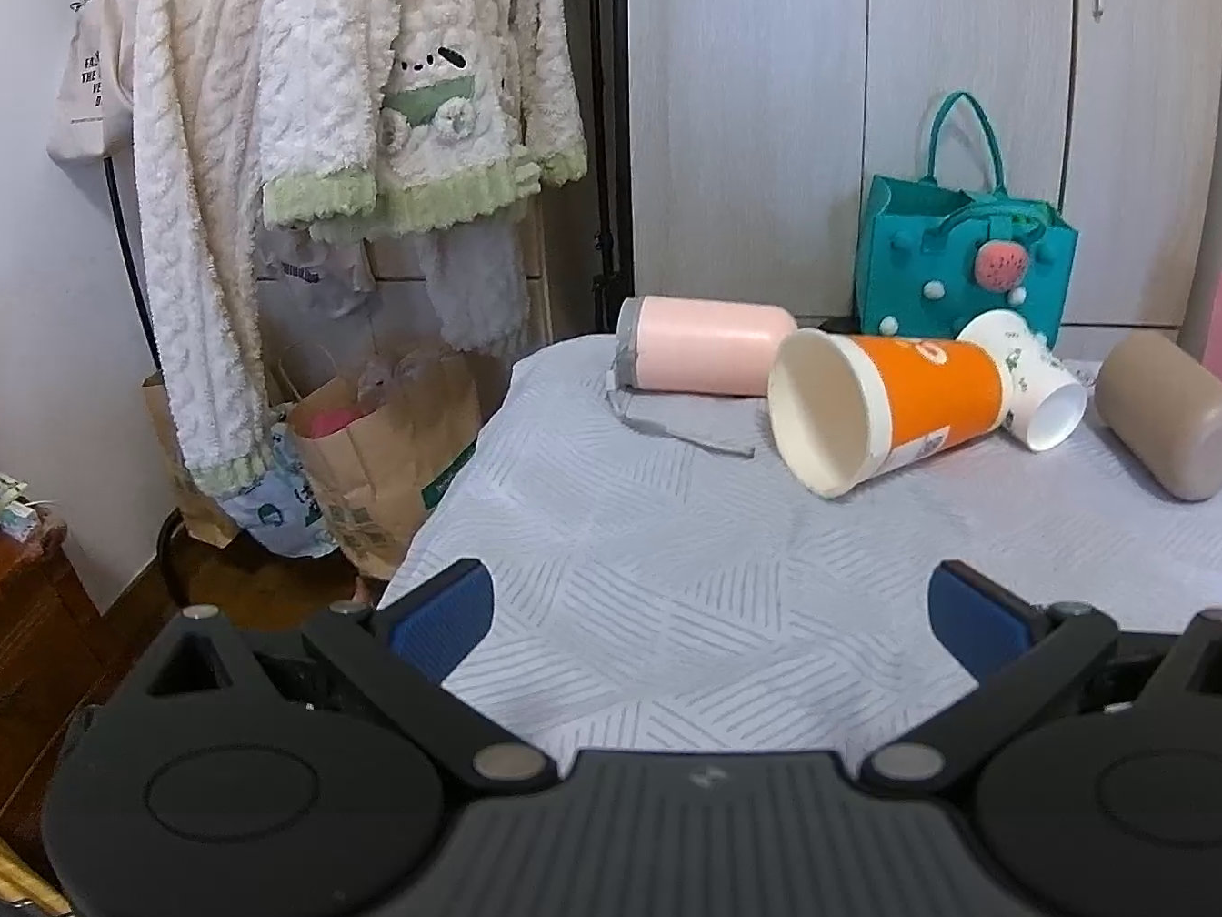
Q1. To reach the teal felt bag seen at 940,257, does the pink cup seen at 673,344 need to go left or right, judging by the image?
A1. Right

Q2. Is the orange paper cup seen at 859,406 narrower than a width of 30 millimeters? Answer yes or no.
A2. No

Q3. As seen in the frame, should the orange paper cup seen at 859,406 be carried up or down to reach the teal felt bag seen at 940,257?
A3. Up

Q4. Against the pink cup seen at 673,344, is the teal felt bag seen at 940,257 nearer to or farther from the camera? Reply closer or farther.
A4. Farther

